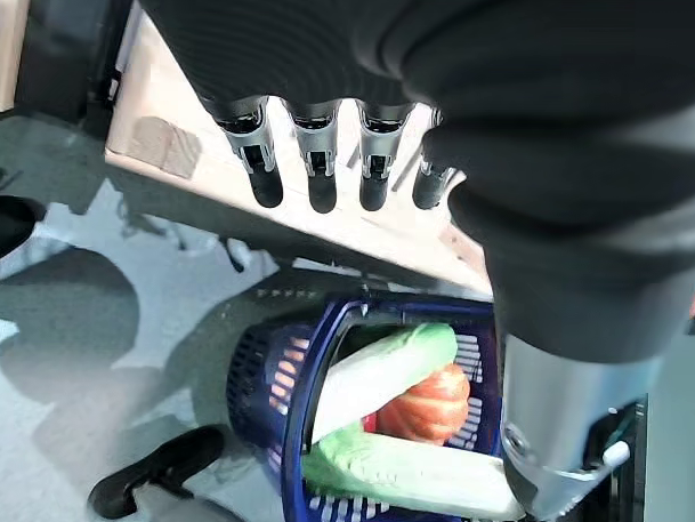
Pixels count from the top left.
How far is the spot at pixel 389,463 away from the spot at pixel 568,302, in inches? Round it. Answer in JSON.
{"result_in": 19}

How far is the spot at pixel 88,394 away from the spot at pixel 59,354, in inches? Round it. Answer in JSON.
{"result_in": 3}

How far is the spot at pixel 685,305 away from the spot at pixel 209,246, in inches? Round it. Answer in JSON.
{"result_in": 27}

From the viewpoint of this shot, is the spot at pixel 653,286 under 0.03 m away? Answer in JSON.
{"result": false}

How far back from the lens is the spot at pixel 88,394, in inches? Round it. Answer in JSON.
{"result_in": 22}

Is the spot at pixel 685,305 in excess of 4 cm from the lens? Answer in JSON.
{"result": true}

